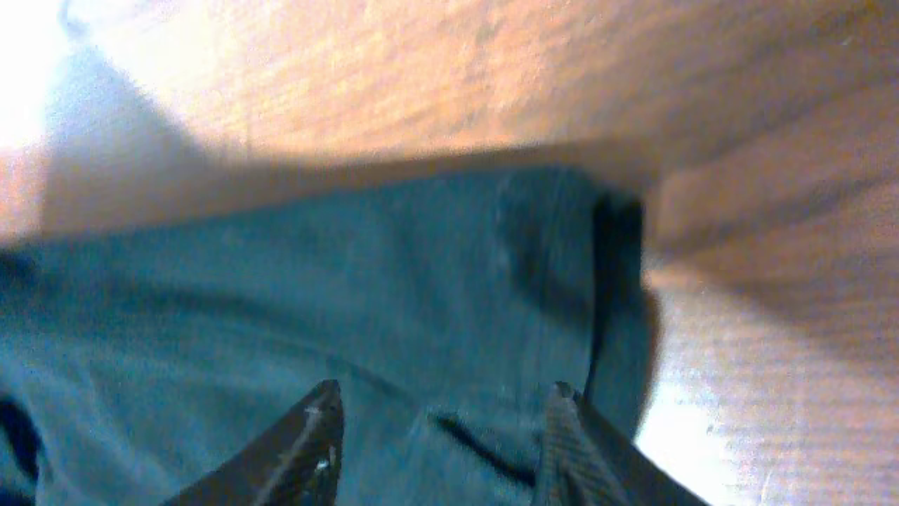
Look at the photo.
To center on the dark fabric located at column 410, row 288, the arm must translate left.
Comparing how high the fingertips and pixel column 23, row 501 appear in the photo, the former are higher.
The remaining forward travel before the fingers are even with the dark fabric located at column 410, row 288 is 8.7 cm.
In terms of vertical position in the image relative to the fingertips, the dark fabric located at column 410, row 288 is further up.
